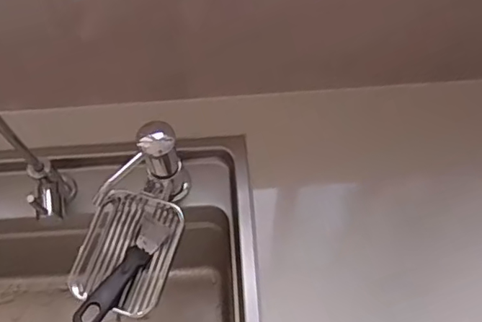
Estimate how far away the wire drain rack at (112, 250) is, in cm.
56.0
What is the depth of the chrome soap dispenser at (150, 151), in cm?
57.9
